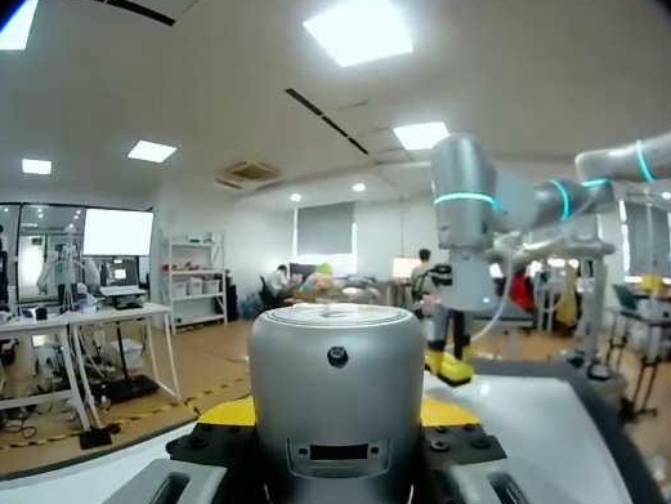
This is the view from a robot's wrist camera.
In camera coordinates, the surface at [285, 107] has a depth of 2.5 m.
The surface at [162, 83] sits 1.7 m from the camera.
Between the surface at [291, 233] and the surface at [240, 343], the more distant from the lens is the surface at [291, 233].
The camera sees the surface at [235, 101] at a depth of 2.3 m.
